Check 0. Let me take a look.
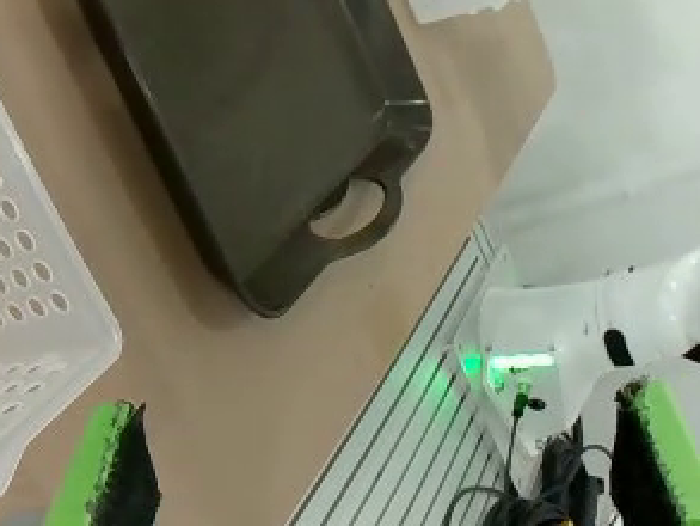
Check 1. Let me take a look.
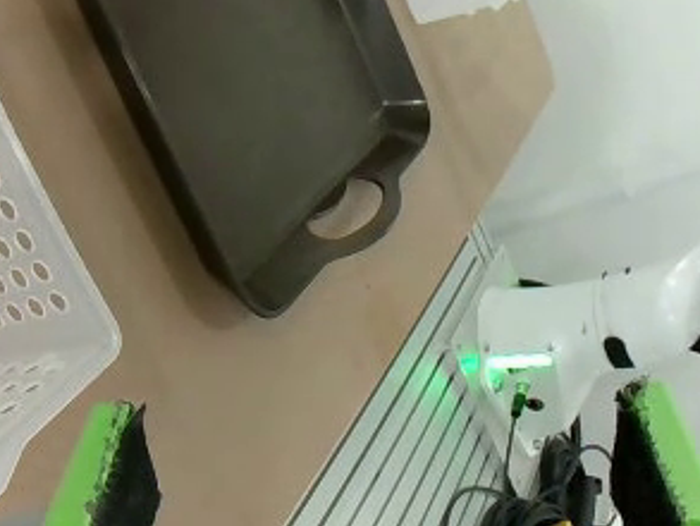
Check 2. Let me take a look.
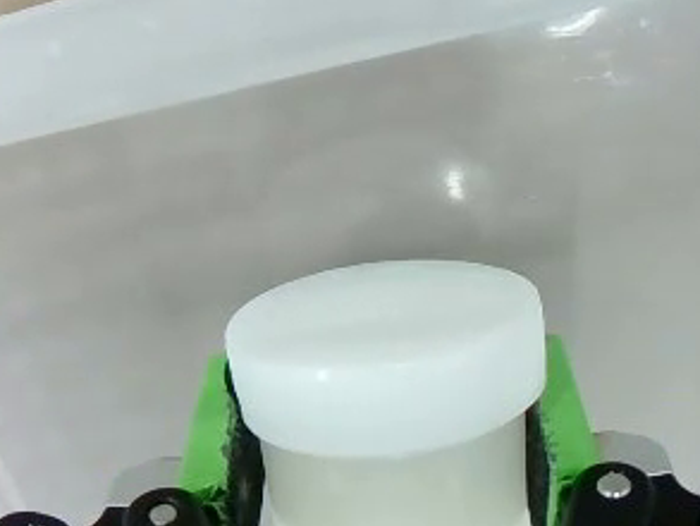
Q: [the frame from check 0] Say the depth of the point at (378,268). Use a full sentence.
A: The point at (378,268) is at a depth of 1.9 feet.
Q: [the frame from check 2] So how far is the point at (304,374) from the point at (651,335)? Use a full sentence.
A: As the crow flies, the point at (304,374) to the point at (651,335) is 0.3 feet.
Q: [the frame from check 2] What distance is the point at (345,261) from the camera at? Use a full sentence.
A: The estimated depth of the point at (345,261) from the camera is 0.6 feet.
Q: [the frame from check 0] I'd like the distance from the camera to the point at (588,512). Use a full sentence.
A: The point at (588,512) appears at a camera distance of 4.0 feet.
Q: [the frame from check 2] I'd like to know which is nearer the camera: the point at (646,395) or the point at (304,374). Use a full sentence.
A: Between the point at (304,374) and the point at (646,395), the nearer to the camera turns out to be the point at (304,374).
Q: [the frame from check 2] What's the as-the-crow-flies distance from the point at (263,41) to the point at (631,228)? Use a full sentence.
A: As the crow flies, the point at (263,41) to the point at (631,228) is 0.4 feet.
